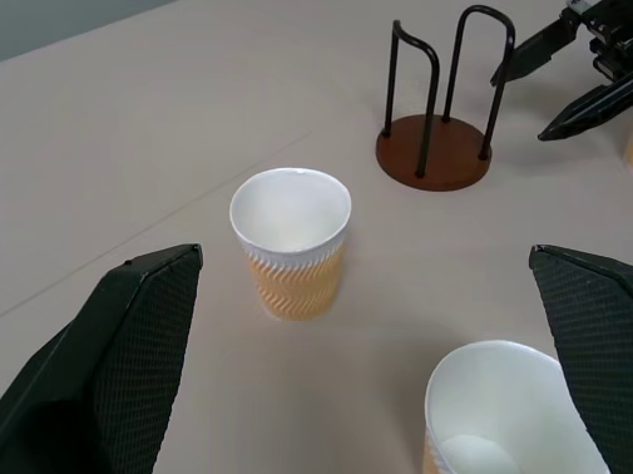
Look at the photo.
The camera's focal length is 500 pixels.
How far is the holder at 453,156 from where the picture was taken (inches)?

Around 17.2 in

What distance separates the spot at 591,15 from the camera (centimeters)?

Around 37.4 cm

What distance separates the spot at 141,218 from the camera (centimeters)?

Around 41.5 cm

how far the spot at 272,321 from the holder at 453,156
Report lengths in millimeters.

Around 220 mm

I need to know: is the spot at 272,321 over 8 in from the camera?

Yes

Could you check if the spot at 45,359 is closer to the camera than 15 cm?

Yes

